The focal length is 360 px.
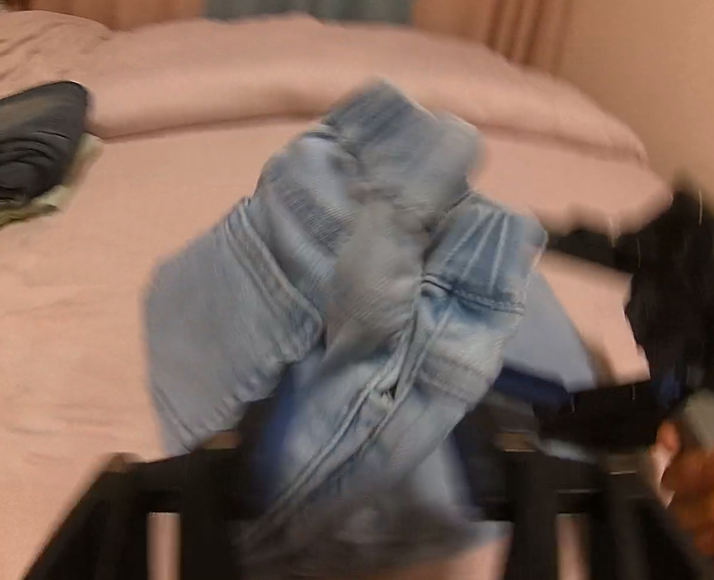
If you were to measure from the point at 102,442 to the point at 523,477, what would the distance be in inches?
7.98

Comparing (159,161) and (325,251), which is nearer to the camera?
(325,251)

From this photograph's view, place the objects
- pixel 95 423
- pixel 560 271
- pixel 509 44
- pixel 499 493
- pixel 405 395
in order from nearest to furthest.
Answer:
1. pixel 499 493
2. pixel 405 395
3. pixel 95 423
4. pixel 560 271
5. pixel 509 44

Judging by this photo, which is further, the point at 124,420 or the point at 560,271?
the point at 560,271

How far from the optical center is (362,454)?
88mm

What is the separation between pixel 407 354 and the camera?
91mm

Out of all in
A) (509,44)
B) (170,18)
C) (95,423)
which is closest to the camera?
(95,423)

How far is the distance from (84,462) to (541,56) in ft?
6.079

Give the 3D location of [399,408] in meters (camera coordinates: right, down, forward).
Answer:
(0.011, 0.030, 0.089)

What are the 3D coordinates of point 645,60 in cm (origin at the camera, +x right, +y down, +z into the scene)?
(110.3, -88.3, 84.1)

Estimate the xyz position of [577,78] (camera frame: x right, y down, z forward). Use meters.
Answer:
(0.947, -0.915, 1.160)

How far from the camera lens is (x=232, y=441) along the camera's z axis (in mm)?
81

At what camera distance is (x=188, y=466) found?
68 mm

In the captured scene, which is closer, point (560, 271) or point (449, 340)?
point (449, 340)

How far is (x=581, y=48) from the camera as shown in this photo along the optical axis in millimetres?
1083

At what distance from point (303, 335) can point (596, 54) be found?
1.701 metres

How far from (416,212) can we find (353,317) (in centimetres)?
3.3

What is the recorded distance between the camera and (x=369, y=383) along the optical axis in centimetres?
9.1

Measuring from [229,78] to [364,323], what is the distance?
497 mm

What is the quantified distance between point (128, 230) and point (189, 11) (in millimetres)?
1094

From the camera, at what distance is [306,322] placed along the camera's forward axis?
103 millimetres

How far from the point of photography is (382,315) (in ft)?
0.296

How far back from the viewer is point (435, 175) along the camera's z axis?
0.098 metres
